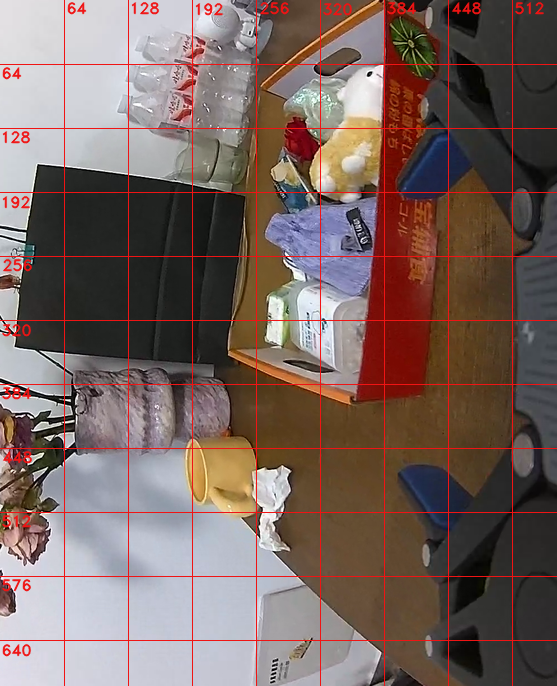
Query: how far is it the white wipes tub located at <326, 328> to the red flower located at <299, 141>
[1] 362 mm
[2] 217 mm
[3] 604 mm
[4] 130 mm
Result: [2]
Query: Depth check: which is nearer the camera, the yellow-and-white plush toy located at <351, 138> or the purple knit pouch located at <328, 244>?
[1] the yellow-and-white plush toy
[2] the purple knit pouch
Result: [1]
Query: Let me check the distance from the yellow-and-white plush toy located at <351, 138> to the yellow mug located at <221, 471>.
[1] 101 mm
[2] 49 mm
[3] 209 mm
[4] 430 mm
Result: [4]
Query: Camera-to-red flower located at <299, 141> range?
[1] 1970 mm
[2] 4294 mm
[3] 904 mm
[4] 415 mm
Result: [4]
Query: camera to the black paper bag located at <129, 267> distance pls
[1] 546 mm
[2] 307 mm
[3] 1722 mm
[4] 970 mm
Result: [1]
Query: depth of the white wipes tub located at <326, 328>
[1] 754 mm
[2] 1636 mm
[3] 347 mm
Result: [3]
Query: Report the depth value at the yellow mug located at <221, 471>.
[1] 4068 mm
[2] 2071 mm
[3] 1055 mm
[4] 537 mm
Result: [4]
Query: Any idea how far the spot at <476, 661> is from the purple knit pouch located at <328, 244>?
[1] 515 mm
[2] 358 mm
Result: [2]
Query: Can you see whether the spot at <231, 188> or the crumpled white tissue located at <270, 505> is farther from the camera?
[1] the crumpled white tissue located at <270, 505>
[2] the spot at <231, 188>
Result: [2]
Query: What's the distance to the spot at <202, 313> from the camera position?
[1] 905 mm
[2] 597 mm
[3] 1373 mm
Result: [2]
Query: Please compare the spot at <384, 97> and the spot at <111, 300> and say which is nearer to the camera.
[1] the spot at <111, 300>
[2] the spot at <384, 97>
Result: [2]
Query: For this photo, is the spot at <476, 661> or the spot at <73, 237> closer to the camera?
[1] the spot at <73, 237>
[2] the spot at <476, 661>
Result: [2]
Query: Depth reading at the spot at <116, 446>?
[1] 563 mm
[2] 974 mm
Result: [1]
